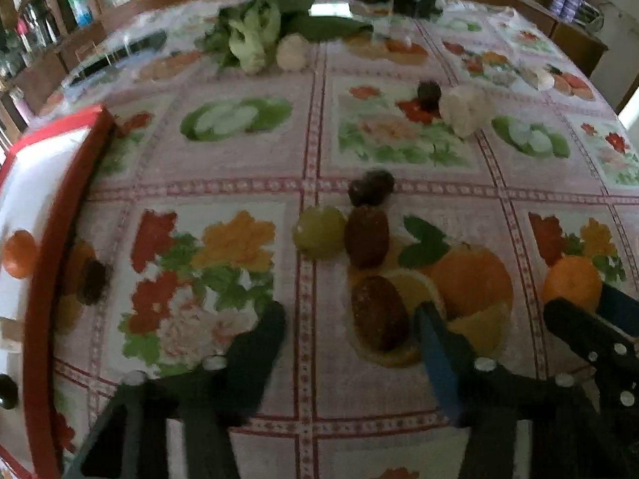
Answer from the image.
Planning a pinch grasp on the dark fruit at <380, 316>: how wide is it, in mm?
Probably around 23 millimetres.
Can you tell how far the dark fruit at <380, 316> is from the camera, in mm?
111 millimetres.
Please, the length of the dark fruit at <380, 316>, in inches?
About 1.3 inches, I think.
